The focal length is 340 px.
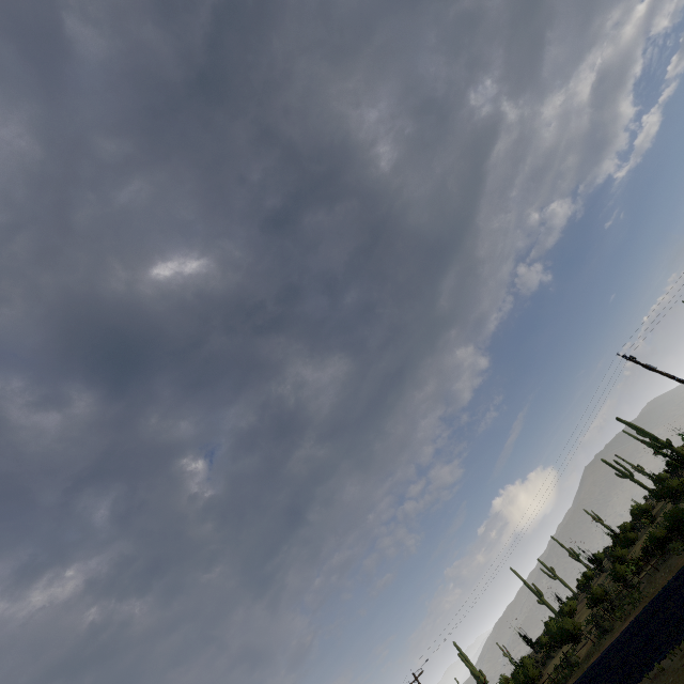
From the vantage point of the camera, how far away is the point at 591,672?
67.0ft

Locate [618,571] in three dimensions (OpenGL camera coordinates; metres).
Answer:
(23.62, -19.60, -29.23)

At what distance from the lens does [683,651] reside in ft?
40.1

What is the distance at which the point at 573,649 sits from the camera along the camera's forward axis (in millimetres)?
29656

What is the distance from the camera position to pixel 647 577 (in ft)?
78.7

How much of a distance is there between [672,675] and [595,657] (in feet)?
48.8

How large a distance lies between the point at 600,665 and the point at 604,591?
55.4ft

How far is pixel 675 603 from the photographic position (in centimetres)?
1574

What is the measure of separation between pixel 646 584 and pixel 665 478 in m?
44.6

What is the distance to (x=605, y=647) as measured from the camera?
22.0m

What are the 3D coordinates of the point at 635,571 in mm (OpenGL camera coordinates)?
(23563, -18413, -27469)

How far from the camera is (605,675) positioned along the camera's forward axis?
1764cm

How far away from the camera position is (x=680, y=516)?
2183cm

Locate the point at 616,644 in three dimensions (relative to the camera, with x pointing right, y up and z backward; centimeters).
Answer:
(1591, -1758, -1984)

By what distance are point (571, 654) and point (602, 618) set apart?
8.08 meters

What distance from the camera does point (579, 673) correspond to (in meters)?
23.2
